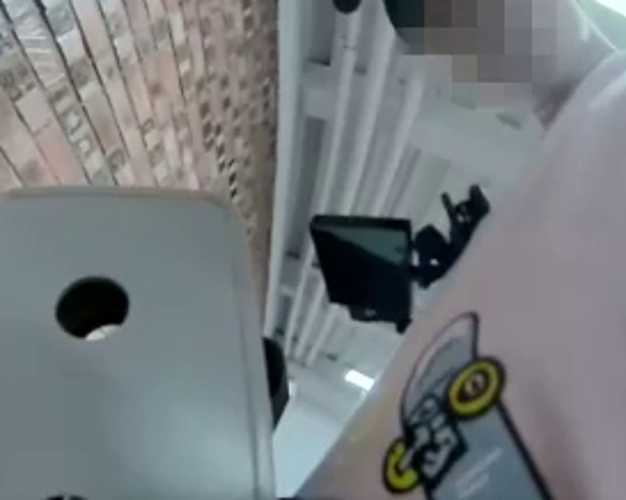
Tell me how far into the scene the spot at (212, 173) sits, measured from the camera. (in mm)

1090 millimetres

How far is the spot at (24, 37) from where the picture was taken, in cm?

37.0 centimetres

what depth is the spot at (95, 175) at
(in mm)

599 millimetres

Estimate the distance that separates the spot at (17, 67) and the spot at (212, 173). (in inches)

28.5 inches

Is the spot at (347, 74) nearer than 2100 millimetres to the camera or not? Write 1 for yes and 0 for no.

1

